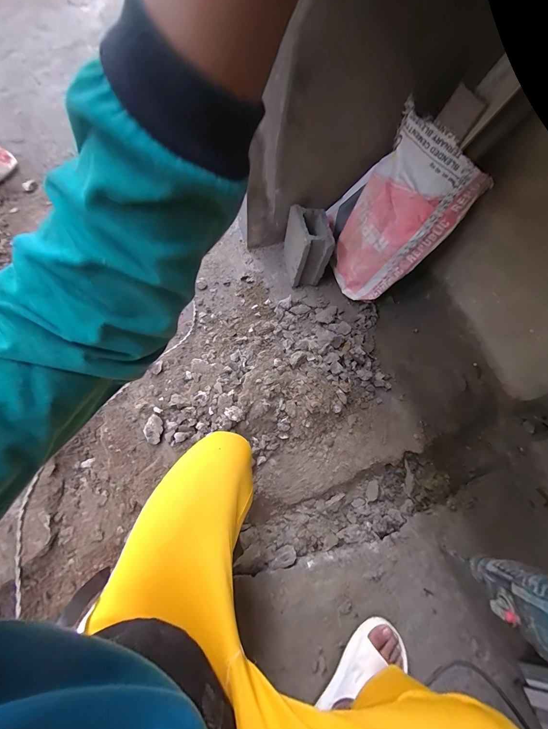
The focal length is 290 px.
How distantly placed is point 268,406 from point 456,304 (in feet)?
2.251

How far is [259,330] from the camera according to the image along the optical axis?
2.944 feet

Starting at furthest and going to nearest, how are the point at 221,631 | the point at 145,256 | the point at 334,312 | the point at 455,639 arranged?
the point at 334,312 > the point at 455,639 > the point at 221,631 > the point at 145,256

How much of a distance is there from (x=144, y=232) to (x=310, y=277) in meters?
0.857

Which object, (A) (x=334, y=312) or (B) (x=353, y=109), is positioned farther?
(A) (x=334, y=312)

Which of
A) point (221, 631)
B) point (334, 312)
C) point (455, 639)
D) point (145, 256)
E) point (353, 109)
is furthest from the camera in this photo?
point (334, 312)

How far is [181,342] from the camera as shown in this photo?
0.875 meters

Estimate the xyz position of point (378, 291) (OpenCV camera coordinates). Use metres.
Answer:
(0.319, -0.223, 0.900)

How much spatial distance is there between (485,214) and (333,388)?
0.639 metres

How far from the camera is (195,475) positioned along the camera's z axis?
1.720 ft

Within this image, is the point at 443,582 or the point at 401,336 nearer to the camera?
the point at 443,582

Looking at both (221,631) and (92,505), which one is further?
(92,505)

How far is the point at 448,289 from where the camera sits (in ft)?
3.122

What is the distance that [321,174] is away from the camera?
839mm

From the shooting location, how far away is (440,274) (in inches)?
37.95

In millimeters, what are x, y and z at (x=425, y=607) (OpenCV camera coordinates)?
(337, 541, 656)

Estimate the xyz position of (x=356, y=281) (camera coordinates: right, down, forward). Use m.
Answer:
(0.259, -0.259, 0.925)

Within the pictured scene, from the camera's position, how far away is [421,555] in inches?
27.39

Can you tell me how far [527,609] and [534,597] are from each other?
0.80 inches

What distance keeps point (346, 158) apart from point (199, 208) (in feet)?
2.879

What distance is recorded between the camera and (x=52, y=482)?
28.17 inches

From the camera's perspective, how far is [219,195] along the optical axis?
12.9cm

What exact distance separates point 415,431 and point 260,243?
0.775 metres
